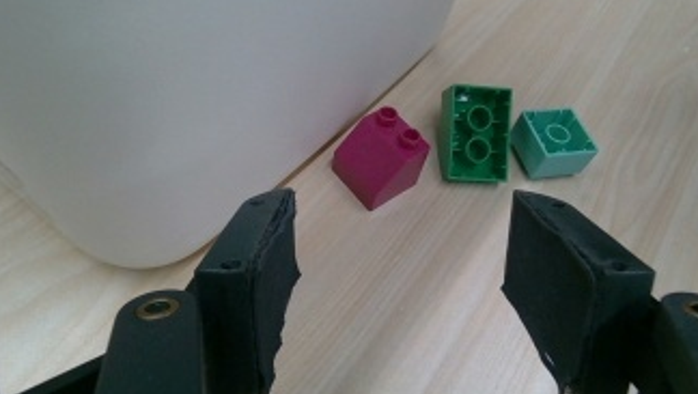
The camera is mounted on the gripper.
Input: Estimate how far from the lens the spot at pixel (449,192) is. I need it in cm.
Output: About 23.9 cm from the camera.
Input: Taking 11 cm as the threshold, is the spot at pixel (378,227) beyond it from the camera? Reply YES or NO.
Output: YES.
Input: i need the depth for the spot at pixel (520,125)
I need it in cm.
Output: Maybe 25.0 cm.
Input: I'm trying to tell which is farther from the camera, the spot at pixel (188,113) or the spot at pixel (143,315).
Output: It would be the spot at pixel (188,113).
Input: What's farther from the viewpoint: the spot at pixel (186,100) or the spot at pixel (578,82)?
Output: It would be the spot at pixel (578,82).
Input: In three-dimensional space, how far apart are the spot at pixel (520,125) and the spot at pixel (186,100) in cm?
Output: Somewhere around 18.0 cm.
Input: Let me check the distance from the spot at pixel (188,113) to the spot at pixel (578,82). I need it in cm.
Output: Approximately 26.3 cm.
